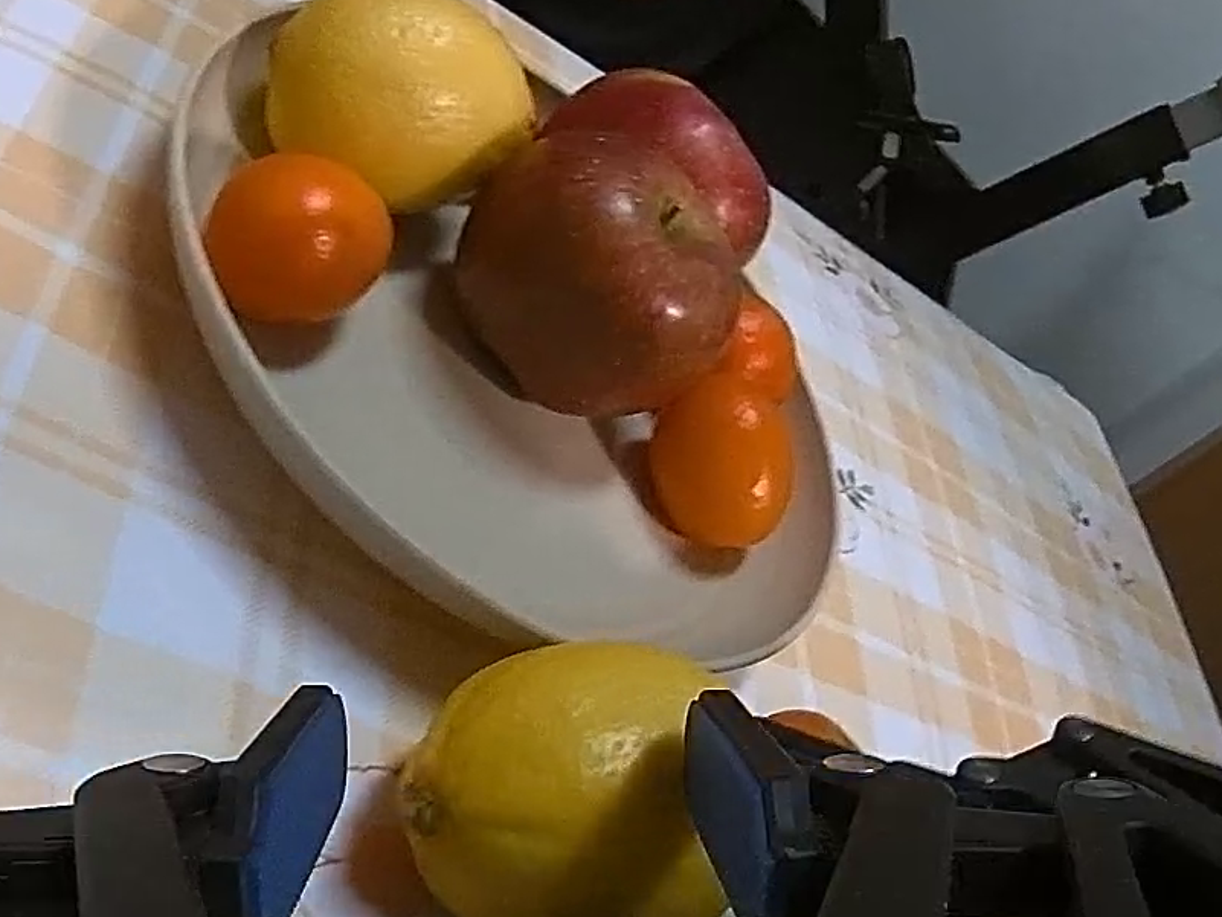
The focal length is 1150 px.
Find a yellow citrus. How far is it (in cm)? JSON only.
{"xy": [392, 77], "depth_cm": 23.9}
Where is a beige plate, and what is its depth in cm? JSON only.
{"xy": [502, 504], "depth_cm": 25.4}
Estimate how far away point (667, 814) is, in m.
0.161
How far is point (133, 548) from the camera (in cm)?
19.2
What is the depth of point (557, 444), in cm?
27.7
